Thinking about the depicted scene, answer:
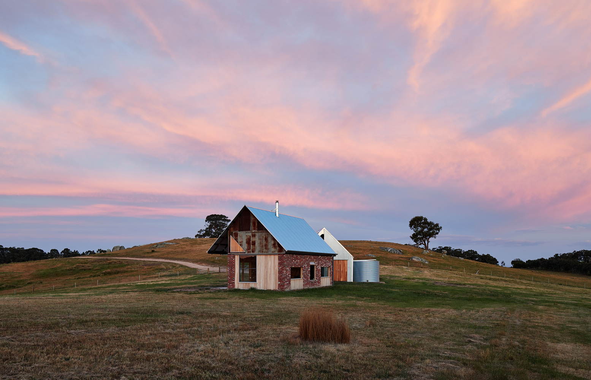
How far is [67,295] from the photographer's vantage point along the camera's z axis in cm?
2877

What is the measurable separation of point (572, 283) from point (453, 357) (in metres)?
74.5

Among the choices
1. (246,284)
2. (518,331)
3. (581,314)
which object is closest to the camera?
(518,331)

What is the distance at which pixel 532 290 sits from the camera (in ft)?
152

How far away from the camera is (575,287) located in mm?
58250

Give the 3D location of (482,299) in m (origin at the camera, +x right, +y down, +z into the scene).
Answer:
(15.97, 9.33, 31.50)

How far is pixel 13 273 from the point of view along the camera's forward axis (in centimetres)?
7156

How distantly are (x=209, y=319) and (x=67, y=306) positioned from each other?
8112 millimetres

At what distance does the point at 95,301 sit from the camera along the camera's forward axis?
2170cm

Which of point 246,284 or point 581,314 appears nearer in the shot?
point 581,314

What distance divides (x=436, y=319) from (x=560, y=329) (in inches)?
218

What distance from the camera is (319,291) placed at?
3428cm

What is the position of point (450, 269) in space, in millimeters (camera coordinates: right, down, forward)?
(31579, 16138, 75125)

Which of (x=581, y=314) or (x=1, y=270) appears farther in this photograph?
(x=1, y=270)

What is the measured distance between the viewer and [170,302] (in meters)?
22.1

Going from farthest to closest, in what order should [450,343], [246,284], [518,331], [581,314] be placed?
[246,284], [581,314], [518,331], [450,343]

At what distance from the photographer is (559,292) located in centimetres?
4584

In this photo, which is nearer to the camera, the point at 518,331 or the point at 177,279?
the point at 518,331

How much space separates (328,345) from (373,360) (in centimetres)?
183

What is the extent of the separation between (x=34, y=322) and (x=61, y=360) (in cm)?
584

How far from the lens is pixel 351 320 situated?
1645cm

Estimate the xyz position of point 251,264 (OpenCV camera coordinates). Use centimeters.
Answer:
(-501, 852, 4231)

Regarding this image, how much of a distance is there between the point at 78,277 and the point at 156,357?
67.6 metres
